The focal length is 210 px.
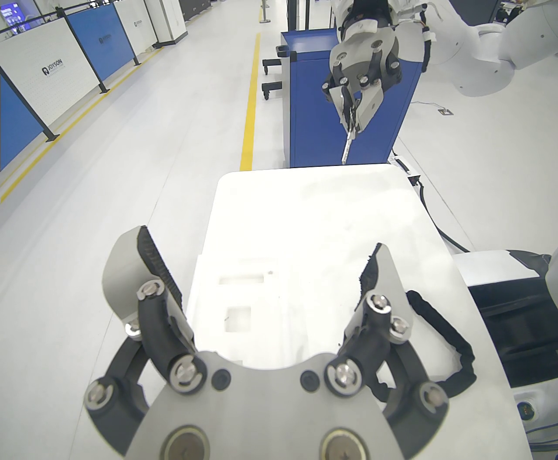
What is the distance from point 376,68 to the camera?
209 millimetres

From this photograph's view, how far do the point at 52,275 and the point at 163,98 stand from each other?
2515mm

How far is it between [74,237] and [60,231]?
180 millimetres

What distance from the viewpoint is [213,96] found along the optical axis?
100.66 inches

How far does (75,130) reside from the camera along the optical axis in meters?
2.451

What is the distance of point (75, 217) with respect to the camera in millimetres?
1536

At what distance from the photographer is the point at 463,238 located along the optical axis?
1158 mm

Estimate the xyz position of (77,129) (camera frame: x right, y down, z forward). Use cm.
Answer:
(-240.1, -132.7, 247.3)

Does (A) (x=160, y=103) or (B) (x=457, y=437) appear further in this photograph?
(A) (x=160, y=103)

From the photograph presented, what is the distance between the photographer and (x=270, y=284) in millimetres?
438

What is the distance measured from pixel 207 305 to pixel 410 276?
0.441 metres

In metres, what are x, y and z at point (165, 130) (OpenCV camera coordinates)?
(-1.085, -1.106, 2.175)

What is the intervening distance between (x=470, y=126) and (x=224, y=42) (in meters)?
4.678

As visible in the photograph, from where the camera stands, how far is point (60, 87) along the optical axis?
2.433m

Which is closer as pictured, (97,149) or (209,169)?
(209,169)

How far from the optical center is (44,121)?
2.286 meters
